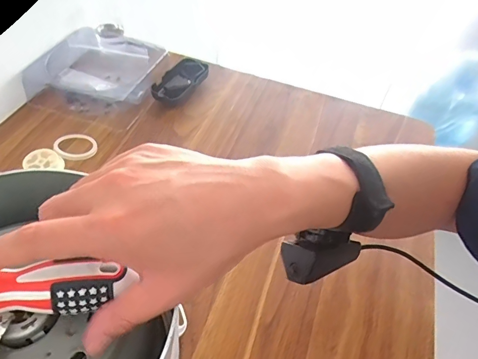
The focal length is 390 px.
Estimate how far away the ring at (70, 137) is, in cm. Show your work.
Edge pixels: (53, 147), (97, 147)
Physical span ≈ 6.2 cm
Span in the image = 97 - 53 = 44 px
Distance = focal length * physical span / span in the image = 390 * 6.2 / 44 = 55.0 cm
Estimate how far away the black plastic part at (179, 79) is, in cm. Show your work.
Edge pixels: (158, 101), (202, 61)
Physical span ≈ 9.9 cm
Span in the image = sqrt((202 - 158)^2 + (101 - 61)^2) = 59 px
Distance = focal length * physical span / span in the image = 390 * 9.9 / 59 = 65.4 cm
